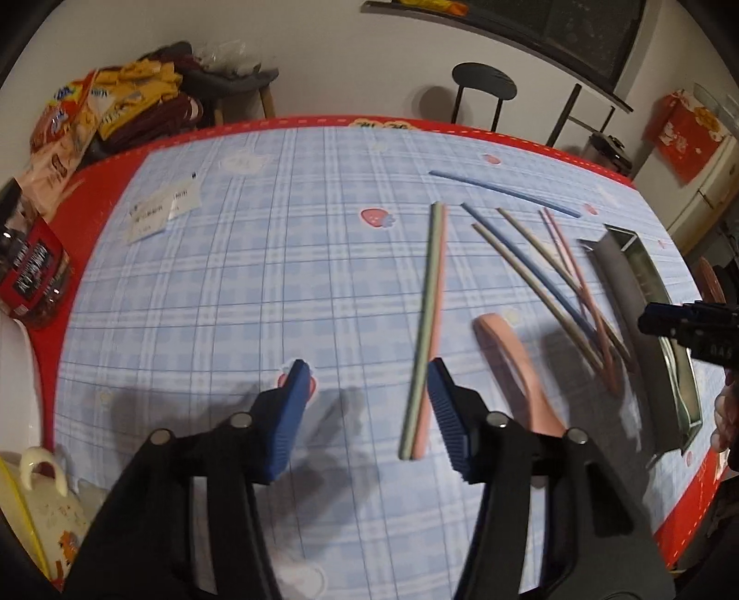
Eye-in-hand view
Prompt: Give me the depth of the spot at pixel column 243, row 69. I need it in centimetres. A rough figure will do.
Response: 55 cm

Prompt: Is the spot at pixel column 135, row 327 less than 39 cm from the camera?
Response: Yes

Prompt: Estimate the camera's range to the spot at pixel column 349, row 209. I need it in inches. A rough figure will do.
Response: 10 in

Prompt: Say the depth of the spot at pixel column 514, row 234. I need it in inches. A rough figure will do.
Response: 10 in

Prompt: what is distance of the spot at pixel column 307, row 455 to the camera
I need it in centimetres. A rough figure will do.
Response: 15 cm

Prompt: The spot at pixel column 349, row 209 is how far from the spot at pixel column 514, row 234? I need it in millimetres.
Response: 170 mm

